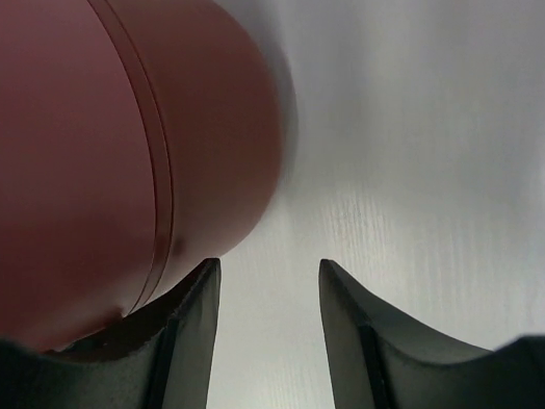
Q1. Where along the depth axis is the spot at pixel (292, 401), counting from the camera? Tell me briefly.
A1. 25 cm or so.

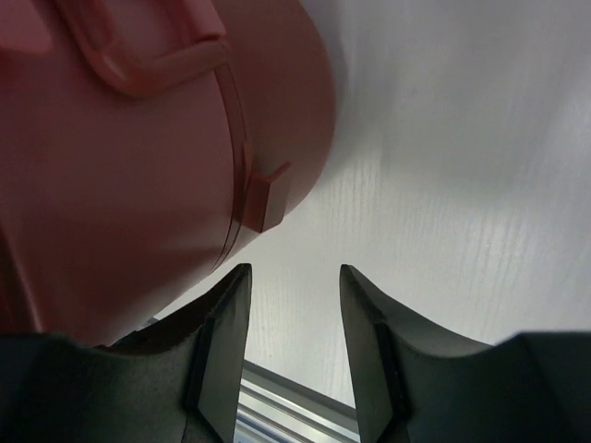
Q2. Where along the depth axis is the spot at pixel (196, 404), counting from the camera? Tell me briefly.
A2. 7 cm or so.

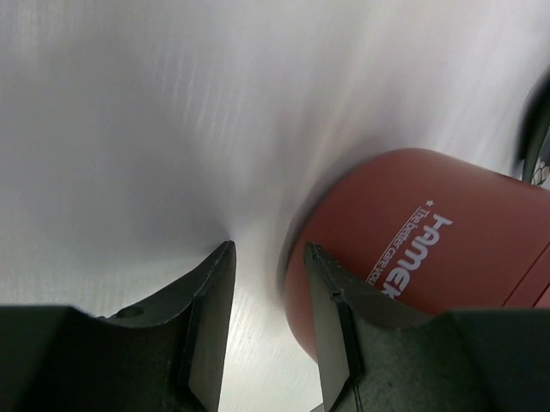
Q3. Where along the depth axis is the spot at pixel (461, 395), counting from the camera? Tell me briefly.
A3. 3 cm or so.

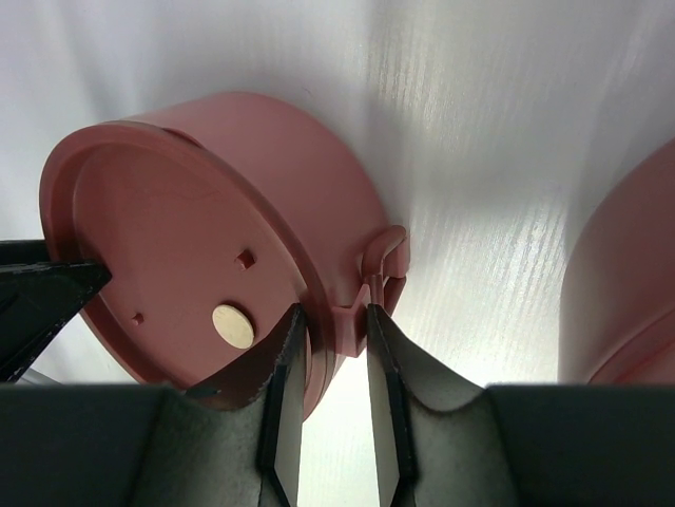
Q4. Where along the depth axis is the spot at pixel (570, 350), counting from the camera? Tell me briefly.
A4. 10 cm or so.

